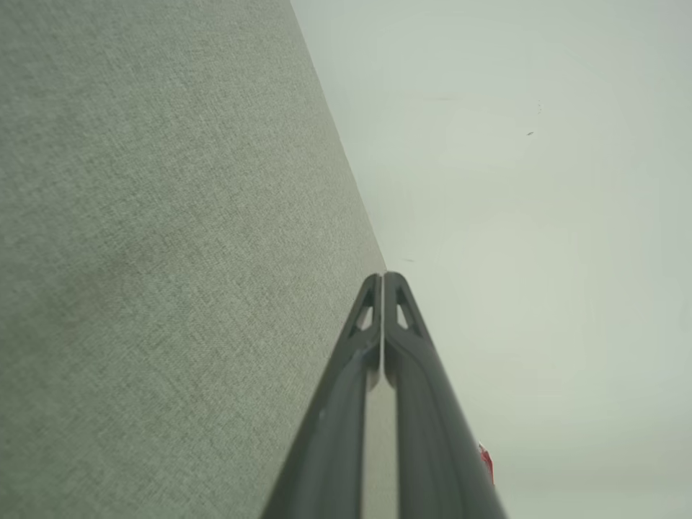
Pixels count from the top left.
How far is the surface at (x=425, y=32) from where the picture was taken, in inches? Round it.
about 16 inches
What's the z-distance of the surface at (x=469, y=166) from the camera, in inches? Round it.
about 18 inches
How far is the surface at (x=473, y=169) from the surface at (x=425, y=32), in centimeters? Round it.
about 17 centimeters
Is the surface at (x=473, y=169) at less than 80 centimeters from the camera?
yes
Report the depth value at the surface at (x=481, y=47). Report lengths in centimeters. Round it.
about 40 centimeters
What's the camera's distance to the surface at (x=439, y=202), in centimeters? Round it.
about 48 centimeters
